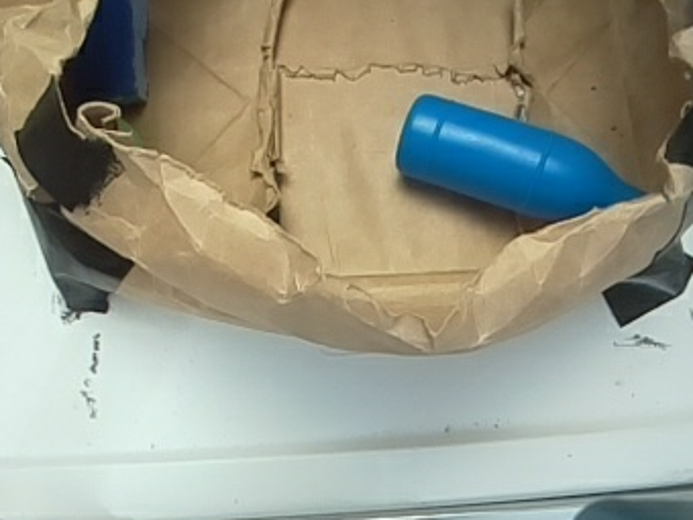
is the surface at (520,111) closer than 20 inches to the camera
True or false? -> true
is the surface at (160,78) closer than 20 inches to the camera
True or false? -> true
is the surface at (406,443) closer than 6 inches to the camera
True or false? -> false
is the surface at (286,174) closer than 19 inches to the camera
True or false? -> true
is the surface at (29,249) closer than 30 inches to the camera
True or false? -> true
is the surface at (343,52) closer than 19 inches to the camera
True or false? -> true
